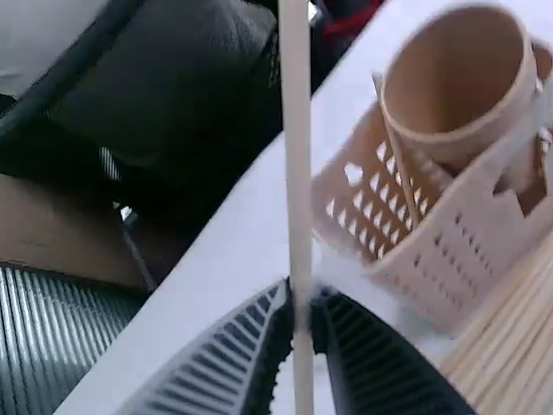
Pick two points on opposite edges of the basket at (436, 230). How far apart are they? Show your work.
Physical size ≈ 14.0 cm
Edge pixels: (372, 279), (550, 49)
Size in pixels = sqrt((550 - 372)^2 + (279 - 49)^2) = 291 px
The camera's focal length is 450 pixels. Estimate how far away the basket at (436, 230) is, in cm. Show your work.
Depth = focal length * physical size / size in pixels = 450 * 14.0 / 291 = 21.6 cm
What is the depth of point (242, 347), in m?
0.102
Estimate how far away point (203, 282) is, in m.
0.500
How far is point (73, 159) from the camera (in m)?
0.653
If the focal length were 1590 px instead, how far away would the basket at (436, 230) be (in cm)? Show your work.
Depth = focal length * physical size / size in pixels = 1590 * 14.0 / 291 = 76.5 cm
